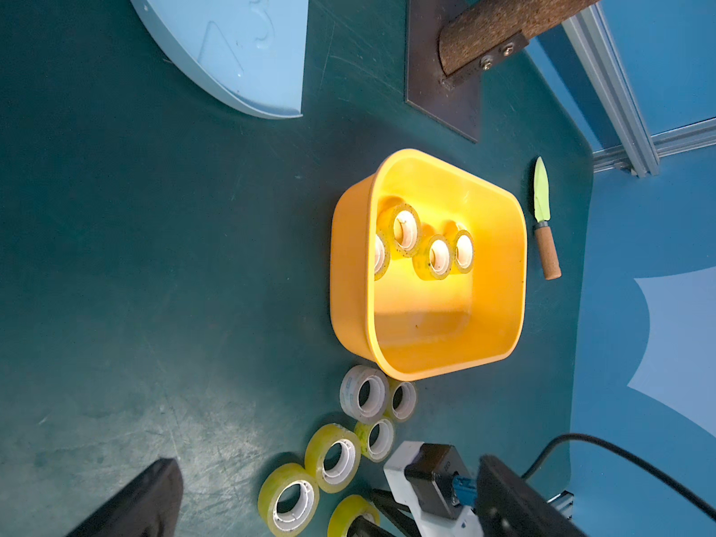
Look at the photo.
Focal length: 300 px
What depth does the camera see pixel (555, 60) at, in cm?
52.1 cm
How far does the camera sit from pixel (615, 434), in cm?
64.8 cm
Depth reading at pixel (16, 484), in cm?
12.8 cm
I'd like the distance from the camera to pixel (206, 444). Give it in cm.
18.8 cm
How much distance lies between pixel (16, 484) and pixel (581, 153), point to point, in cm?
89.7 cm
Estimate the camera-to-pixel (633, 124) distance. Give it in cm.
58.0 cm
